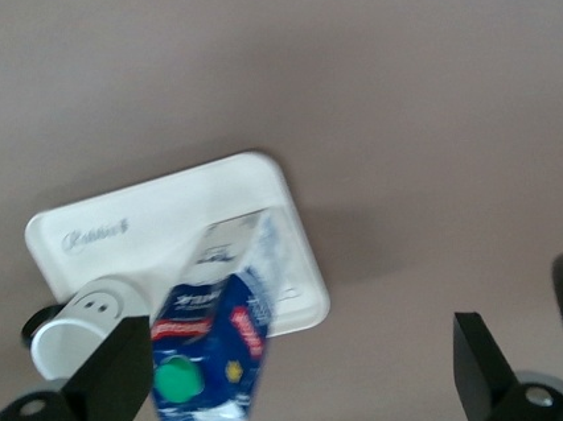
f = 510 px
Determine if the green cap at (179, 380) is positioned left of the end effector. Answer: Yes
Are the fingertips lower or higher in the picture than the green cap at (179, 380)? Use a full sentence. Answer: In the picture, the fingertips appear higher than the green cap at (179, 380).
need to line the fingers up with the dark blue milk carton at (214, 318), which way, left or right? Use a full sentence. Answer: Relative to the end effector, the dark blue milk carton at (214, 318) falls on the left.
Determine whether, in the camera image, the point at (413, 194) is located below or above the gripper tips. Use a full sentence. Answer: The point at (413, 194) appears above the gripper tips in the camera image.
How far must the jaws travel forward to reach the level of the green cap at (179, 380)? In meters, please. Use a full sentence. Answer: The forward offset of the green cap at (179, 380) from the gripper's fingertips along the tool axis is 0.194 meters.
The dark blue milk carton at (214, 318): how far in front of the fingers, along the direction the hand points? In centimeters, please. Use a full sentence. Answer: The dark blue milk carton at (214, 318) lies ahead of the gripper tips, along the gripper axis, by 22.5 centimeters.
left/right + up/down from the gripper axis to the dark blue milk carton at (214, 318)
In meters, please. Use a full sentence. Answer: The in-plane displacement from the gripper axis to the dark blue milk carton at (214, 318) amounts to 0.082 meters to the left and 0.111 meters down.
